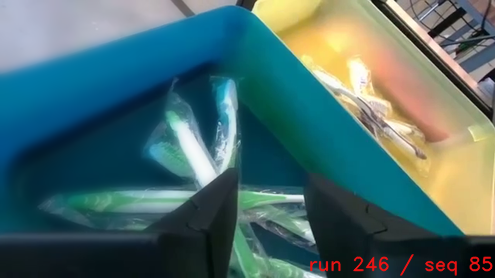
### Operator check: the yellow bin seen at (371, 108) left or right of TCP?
right

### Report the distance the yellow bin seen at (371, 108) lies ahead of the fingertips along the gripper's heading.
16.4 cm

